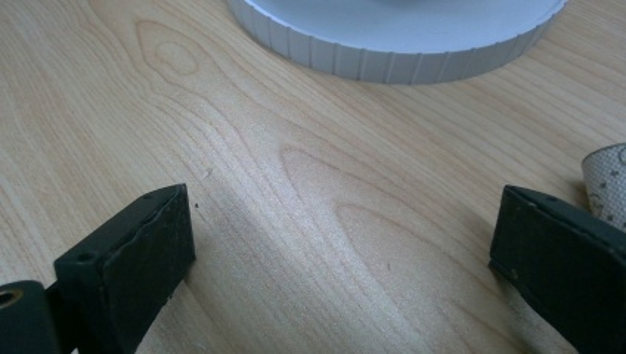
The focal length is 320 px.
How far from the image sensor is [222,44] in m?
0.138

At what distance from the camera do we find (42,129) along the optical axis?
0.388ft

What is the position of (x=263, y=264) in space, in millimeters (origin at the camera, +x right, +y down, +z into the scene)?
(-15, 26, 95)

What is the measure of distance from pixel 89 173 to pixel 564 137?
16.9cm

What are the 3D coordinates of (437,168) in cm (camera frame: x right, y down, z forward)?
(4.3, -0.3, 11.0)

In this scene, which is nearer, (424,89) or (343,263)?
(343,263)

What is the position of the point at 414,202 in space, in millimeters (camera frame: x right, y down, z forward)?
(33, 8, 104)

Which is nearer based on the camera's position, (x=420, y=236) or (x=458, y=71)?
(x=420, y=236)

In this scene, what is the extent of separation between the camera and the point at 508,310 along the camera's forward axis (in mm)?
89

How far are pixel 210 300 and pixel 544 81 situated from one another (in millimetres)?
147

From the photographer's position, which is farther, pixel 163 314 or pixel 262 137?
pixel 262 137

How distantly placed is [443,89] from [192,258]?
110 mm

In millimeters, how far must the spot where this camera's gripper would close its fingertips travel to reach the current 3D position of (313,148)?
19

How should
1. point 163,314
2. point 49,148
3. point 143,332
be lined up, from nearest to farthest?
point 143,332
point 163,314
point 49,148

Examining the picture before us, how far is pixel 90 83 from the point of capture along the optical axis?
128 mm

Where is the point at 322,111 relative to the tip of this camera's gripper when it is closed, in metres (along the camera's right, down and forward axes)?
(-0.005, -0.031, 0.009)

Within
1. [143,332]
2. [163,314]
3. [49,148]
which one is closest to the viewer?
[143,332]

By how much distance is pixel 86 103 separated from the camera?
0.124 meters

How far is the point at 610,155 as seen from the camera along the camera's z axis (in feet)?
0.299

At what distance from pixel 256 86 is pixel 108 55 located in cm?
6.7

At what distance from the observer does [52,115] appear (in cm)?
12.1

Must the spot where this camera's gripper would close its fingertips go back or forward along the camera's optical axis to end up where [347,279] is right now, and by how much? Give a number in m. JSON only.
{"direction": "back", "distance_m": 0.019}

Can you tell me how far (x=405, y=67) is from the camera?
0.393ft

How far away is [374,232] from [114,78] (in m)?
0.119

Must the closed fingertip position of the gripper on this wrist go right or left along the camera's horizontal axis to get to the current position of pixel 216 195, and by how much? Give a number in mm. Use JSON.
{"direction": "left", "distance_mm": 41}

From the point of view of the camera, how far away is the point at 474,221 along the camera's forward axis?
0.101m

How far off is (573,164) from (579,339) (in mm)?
70
